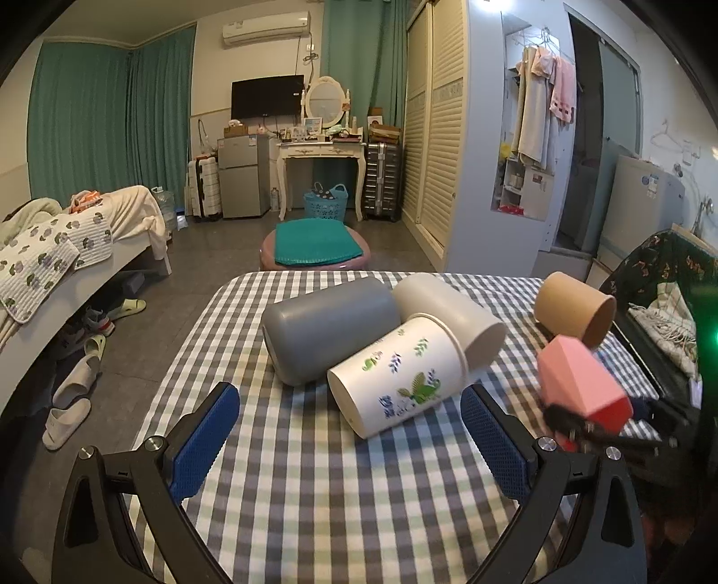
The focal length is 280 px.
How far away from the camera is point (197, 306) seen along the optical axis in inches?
47.39

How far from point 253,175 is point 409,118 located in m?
1.54

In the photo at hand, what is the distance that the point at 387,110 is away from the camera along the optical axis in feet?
7.13

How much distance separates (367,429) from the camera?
0.16 metres

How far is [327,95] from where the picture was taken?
2050mm

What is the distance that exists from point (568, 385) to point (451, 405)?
0.10m

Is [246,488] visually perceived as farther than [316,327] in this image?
No

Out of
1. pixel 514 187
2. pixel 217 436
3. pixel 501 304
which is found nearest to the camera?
pixel 217 436

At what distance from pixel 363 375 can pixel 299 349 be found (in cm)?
5.2

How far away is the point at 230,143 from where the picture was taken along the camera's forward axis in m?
2.03

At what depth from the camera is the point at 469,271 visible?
4.724 feet

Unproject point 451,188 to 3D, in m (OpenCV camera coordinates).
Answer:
(0.553, -0.649, 1.328)

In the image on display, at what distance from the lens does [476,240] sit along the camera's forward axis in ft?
4.37

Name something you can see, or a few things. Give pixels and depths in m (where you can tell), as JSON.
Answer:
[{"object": "pale cup", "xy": [449, 319]}, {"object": "white printed cup", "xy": [400, 378], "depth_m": 0.166}, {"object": "bed", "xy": [67, 252]}, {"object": "checked tablecloth", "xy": [314, 494], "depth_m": 0.145}, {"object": "grey cup", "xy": [328, 328], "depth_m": 0.199}, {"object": "teal cushion", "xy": [314, 245], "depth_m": 0.601}]

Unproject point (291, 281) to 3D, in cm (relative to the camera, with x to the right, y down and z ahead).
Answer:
(-8.0, -3.5, 37.4)

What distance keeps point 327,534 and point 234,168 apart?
269.6cm

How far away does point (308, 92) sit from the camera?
202.7 cm

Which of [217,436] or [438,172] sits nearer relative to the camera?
[217,436]
